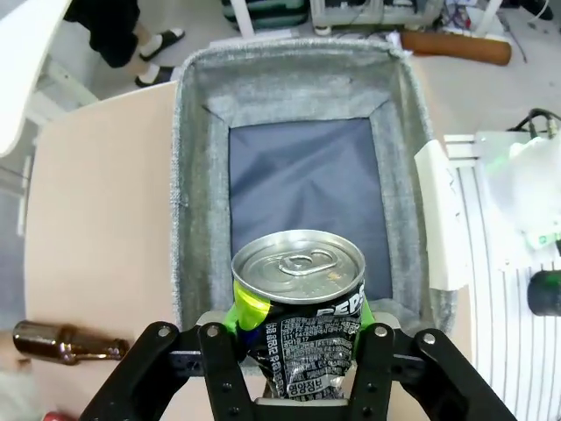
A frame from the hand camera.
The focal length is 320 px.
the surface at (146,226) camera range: 35.4 cm
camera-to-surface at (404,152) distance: 30.9 cm
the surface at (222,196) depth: 33.3 cm
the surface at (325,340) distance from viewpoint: 10.7 cm
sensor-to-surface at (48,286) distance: 35.5 cm
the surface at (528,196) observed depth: 34.2 cm
